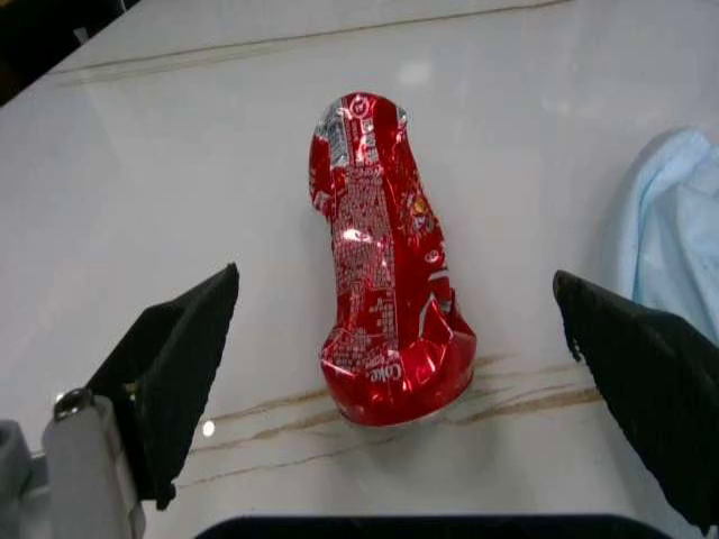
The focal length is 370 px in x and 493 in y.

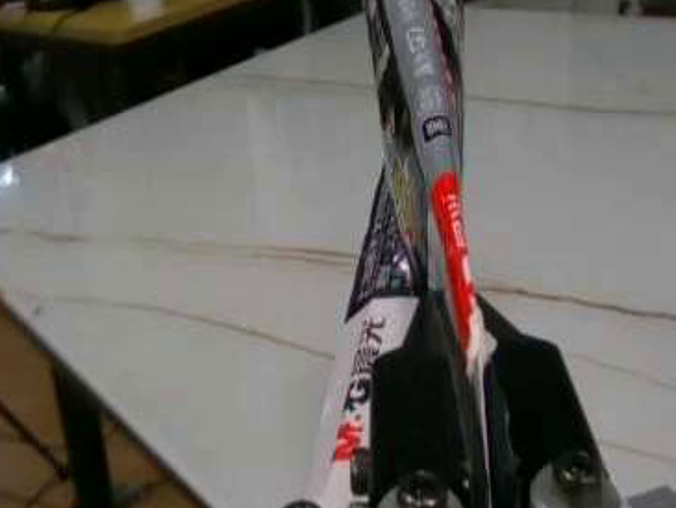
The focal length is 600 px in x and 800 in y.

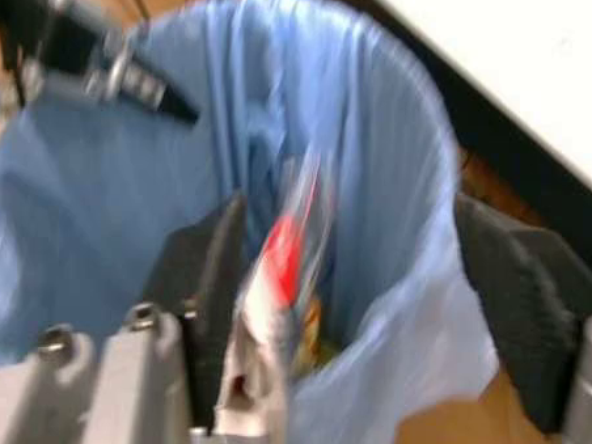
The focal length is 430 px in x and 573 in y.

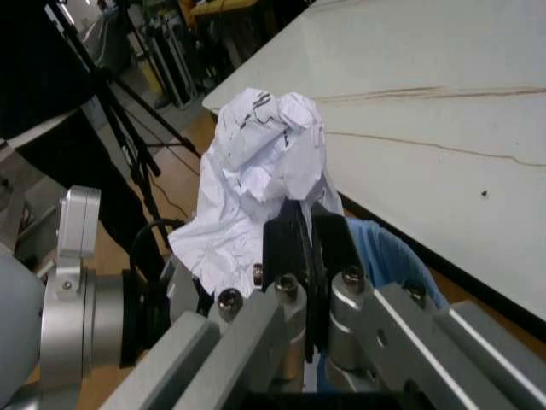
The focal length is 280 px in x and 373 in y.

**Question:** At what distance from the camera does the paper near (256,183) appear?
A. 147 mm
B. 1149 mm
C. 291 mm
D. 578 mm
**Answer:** A.

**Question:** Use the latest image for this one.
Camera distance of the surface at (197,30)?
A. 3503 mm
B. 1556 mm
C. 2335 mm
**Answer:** C.

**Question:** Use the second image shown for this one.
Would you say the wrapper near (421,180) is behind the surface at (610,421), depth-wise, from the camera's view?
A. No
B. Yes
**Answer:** A.

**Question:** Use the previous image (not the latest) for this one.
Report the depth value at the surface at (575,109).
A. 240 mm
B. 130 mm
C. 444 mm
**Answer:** A.

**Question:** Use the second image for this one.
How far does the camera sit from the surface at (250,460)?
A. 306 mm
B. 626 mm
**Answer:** A.

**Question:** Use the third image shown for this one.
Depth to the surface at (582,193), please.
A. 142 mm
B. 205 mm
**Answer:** B.

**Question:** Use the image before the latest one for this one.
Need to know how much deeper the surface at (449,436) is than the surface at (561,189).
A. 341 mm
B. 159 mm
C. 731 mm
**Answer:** C.

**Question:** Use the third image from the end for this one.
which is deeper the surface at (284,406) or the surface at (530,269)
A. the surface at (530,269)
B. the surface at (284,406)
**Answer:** A.

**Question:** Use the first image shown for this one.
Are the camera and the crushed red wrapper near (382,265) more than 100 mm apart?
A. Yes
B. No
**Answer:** A.

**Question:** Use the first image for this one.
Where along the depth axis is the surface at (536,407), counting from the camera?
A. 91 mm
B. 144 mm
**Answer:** B.

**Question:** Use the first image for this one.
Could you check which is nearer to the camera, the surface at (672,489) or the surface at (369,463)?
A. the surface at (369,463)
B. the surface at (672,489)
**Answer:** B.

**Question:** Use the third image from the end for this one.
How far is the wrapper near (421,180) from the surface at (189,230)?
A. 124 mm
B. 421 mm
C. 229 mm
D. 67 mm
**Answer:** B.

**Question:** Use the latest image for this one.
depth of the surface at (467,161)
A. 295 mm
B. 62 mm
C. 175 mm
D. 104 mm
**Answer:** A.

